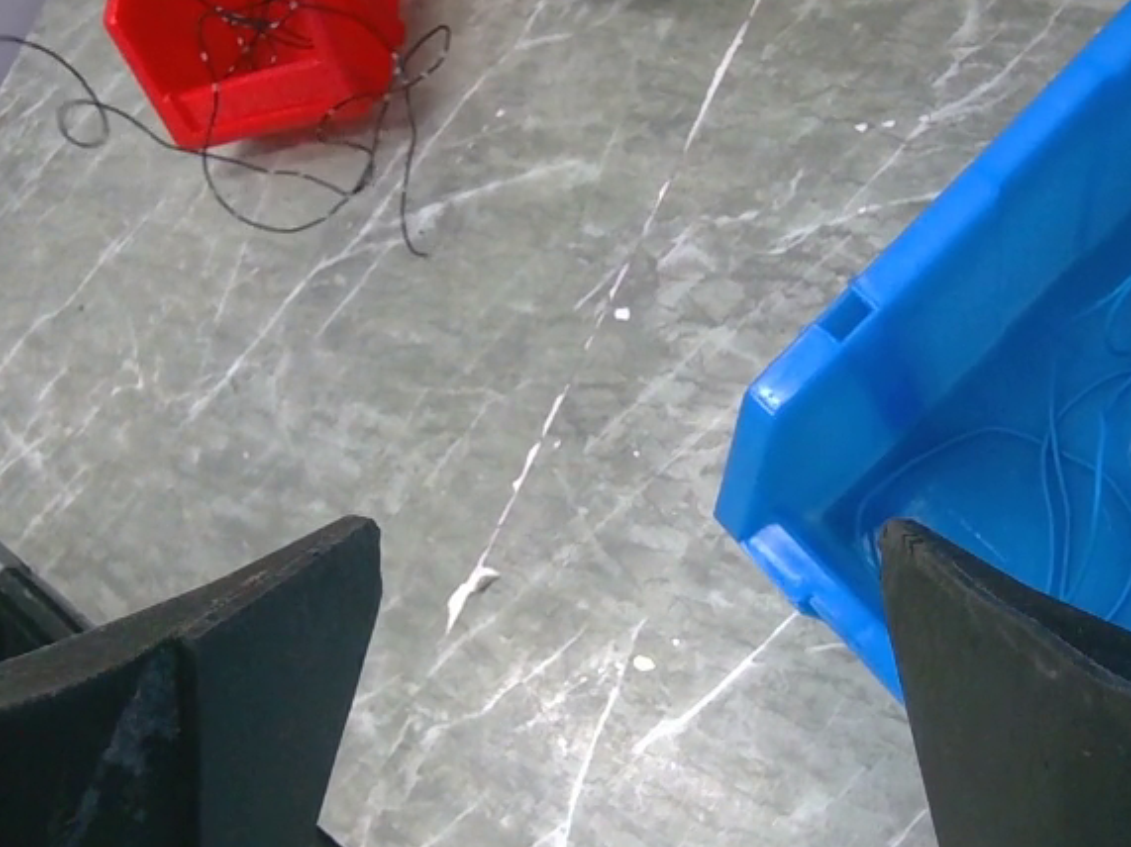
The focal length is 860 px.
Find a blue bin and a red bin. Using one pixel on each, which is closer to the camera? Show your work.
Blue bin: pixel (912, 333), depth ≈ 23.4 cm
Red bin: pixel (268, 36), depth ≈ 47.4 cm
Comparison: 23.4 < 47.4
Answer: blue bin
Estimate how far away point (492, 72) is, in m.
0.418
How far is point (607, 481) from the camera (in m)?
0.350
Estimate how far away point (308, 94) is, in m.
0.410
